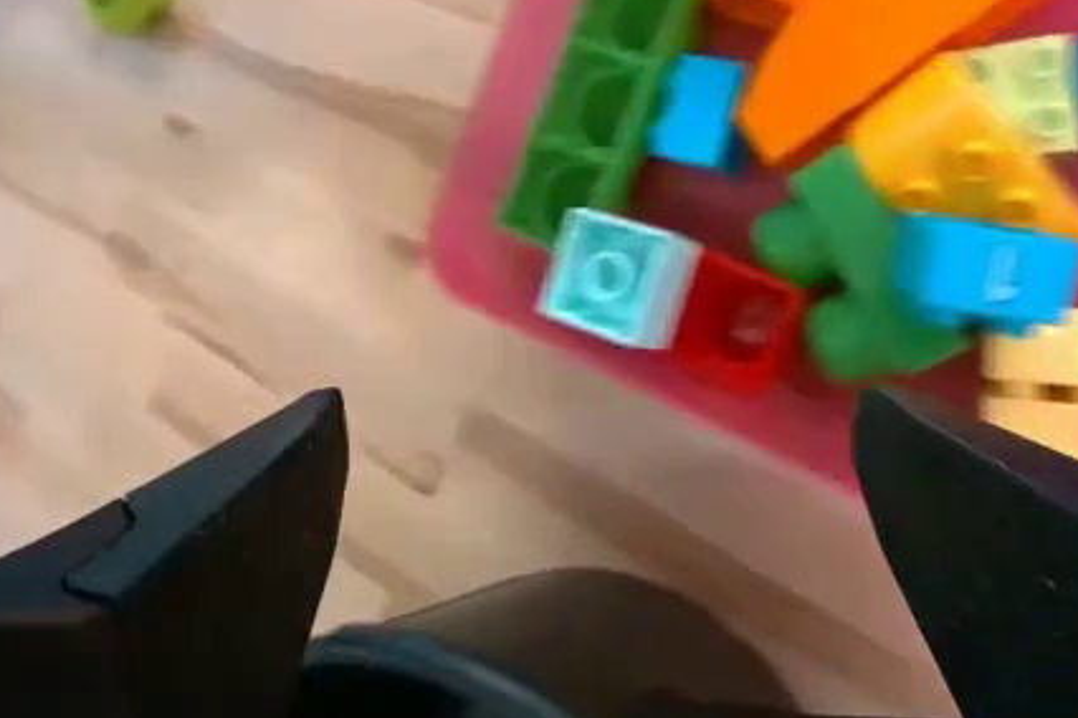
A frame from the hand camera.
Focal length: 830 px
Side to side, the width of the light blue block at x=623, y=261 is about 0.038m.
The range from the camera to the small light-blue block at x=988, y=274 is 0.181m.
